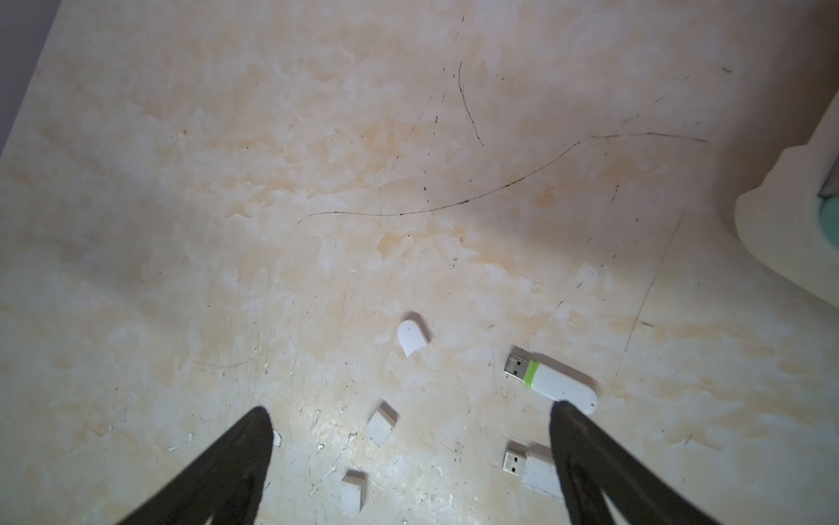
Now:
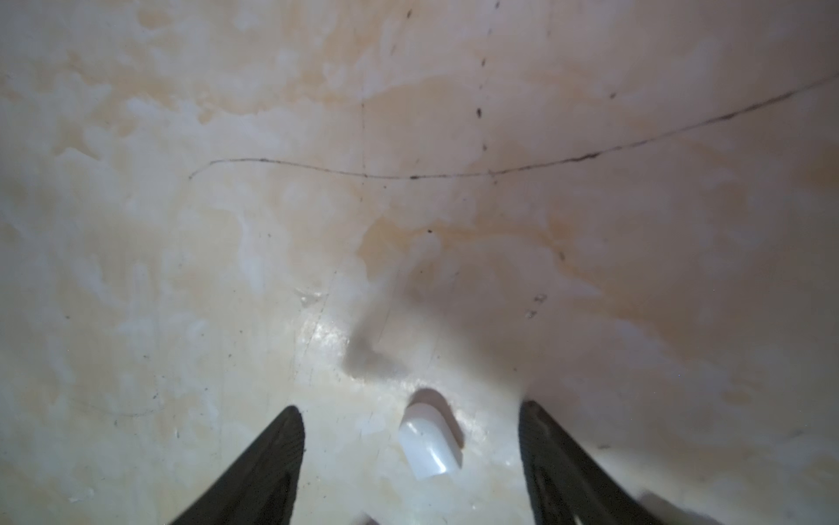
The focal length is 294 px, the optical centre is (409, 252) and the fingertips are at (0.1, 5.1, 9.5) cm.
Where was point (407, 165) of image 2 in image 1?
[398, 209]
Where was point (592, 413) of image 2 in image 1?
[483, 310]
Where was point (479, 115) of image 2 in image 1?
[424, 189]
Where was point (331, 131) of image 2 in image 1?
[366, 198]
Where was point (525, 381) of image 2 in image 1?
[454, 299]
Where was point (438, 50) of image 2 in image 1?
[408, 168]
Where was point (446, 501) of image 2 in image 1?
[423, 377]
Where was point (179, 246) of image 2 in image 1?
[287, 256]
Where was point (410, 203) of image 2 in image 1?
[400, 224]
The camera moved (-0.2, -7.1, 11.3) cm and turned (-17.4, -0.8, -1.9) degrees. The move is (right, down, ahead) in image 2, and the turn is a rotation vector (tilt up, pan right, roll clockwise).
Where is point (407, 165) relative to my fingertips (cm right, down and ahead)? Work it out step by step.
In image 1: (398, 209)
Lens distortion: small
Corrected for the turn = (398, 209) rotated by (17.4, 0.8, 1.9) degrees = (404, 110)
Shift in y = 110 − 165 = -55 px
Pixels from centre = 110 − 252 = -142 px
Depth = (focal length × move down − pixels from centre × move ahead) ÷ shift = (294 × (-7.1) − (-142) × 11.3) ÷ (-55) = (-2087.4 − (-1604.6)) ÷ (-55) = -482.8 ÷ (-55) = 8.8 cm
Right of the camera = (x − centre x) × depth ÷ focal length = (407 − 409) × 8.8 ÷ 294 = -0.1 cm
Down from the camera = (y − centre y) × depth ÷ focal length = (165 − 252) × 8.8 ÷ 294 = -2.6 cm
From the fingertips = (right, down, depth) − fingertips = (-0.1, -2.6, 8.8) − (0.1, 5.1, 9.5) = (-0.2, -7.7, -0.7) cm
Would the fingertips close on that exact spot? no
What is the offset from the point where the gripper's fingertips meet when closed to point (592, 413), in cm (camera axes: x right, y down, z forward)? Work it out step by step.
In image 1: (483, 310)
Lens distortion: small
Corrected for the turn = (483, 310) rotated by (17.4, 0.8, 1.9) degrees = (486, 222)
Shift in y = 222 − 413 = -191 px
Pixels from centre = 222 − 252 = -30 px
Depth = (focal length × move down − pixels from centre × move ahead) ÷ shift = (294 × (-7.1) − (-30) × 11.3) ÷ (-191) = (-2087.4 − (-339)) ÷ (-191) = -1748.4 ÷ (-191) = 9.2 cm
Right of the camera ≈ 5.7 cm
Down from the camera ≈ 4.7 cm
From the fingertips = (right, down, depth) − fingertips = (5.7, 4.7, 9.2) − (0.1, 5.1, 9.5) = (5.6, -0.4, -0.3) cm
Would the fingertips close on that exact spot? no
